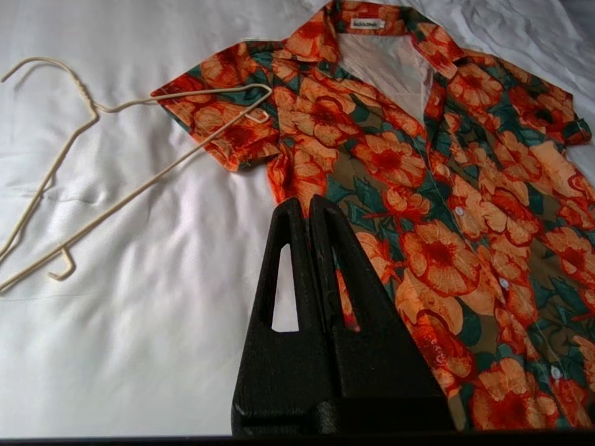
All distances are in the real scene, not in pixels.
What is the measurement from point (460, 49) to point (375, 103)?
0.234 meters

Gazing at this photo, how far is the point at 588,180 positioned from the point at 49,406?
30.43 inches

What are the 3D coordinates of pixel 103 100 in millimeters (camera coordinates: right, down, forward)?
(-229, -145, 456)

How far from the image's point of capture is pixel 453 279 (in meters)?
0.477

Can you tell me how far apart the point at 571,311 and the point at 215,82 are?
1.772 ft

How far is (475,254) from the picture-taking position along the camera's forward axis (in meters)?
0.512

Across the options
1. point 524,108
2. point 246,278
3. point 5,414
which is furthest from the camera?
point 524,108

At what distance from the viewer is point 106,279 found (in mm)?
354

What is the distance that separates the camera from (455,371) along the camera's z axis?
0.419 m

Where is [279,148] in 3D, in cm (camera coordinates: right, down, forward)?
(-2.4, -9.3, 50.1)

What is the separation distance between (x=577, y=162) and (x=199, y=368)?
66.9 centimetres

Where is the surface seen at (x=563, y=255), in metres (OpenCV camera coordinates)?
(0.354, 0.044, 0.554)

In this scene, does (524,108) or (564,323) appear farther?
(524,108)

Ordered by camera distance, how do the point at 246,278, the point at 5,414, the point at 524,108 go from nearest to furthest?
the point at 5,414, the point at 246,278, the point at 524,108

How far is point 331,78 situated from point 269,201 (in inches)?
9.94

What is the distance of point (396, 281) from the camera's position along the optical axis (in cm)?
45.5

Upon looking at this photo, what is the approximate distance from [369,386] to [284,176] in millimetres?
416

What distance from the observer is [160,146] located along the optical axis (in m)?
0.453

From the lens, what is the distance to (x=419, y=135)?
23.38 inches

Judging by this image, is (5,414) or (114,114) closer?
(5,414)

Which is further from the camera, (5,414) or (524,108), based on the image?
(524,108)

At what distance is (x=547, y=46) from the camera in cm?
85.8

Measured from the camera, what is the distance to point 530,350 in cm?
45.8
